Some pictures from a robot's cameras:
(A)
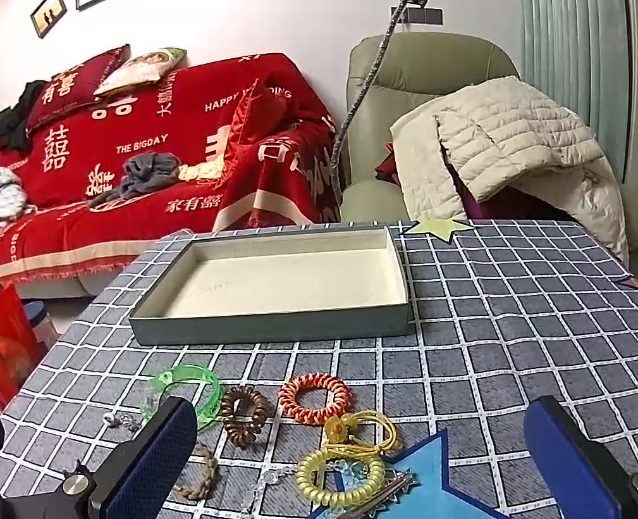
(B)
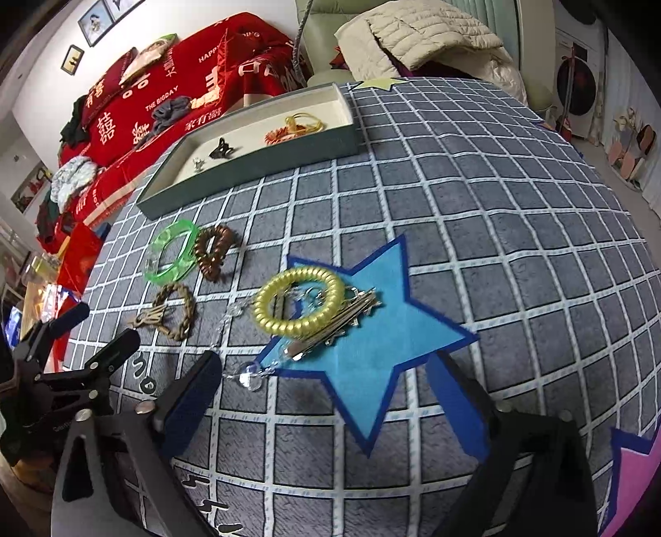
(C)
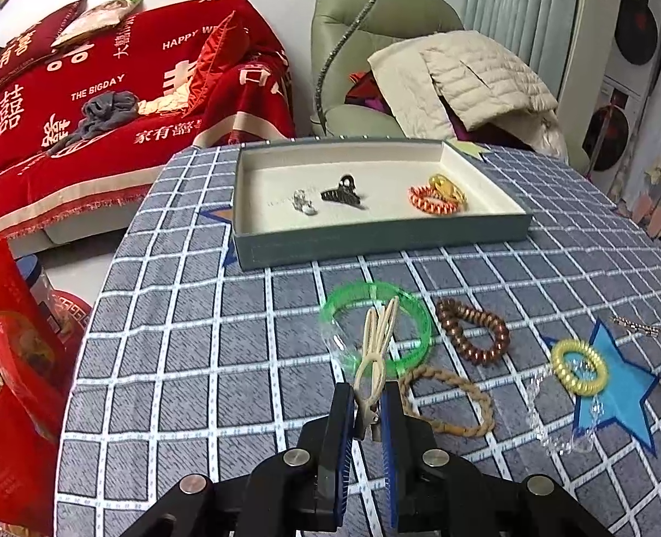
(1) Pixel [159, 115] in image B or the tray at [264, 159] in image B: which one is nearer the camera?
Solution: the tray at [264, 159] in image B
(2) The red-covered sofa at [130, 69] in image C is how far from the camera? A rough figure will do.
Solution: about 1167 millimetres
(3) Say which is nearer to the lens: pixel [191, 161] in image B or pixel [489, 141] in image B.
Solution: pixel [489, 141] in image B
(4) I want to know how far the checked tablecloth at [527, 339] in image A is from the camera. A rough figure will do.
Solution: about 328 millimetres
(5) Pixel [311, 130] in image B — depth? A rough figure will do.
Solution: about 276 millimetres
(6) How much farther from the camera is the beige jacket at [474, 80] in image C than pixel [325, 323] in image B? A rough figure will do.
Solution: 540 millimetres
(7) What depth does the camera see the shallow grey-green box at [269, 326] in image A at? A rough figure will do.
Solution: about 365 millimetres
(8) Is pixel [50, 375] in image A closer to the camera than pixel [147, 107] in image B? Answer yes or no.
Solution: yes
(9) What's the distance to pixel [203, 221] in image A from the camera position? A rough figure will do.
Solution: about 1219 millimetres
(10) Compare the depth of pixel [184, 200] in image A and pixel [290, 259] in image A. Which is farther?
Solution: pixel [184, 200] in image A
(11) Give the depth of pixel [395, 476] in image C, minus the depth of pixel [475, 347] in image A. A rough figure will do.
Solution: -262 millimetres
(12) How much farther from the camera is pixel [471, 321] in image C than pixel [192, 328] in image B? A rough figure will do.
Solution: 57 millimetres
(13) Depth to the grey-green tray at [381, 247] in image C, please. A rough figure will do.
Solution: about 288 millimetres
